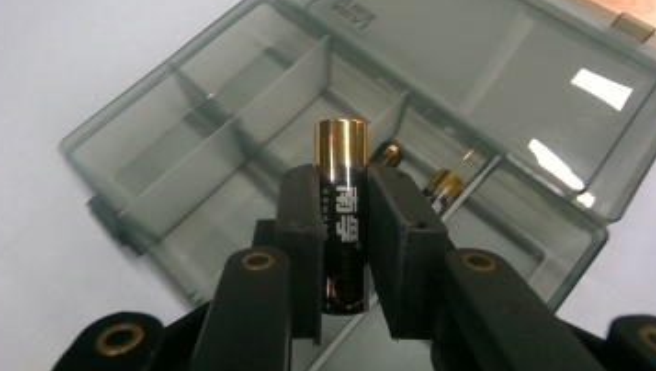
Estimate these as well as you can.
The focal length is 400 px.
**How far does the surface at (113, 259) lie from the point of view of this shot? A rough figure will do.**
0.19 m

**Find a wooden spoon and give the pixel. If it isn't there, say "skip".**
skip

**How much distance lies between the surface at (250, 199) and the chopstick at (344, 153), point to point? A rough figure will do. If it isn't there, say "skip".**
skip

**Looking at this photo, what's the depth of the surface at (8, 204)? A rough figure will do.**
0.20 m

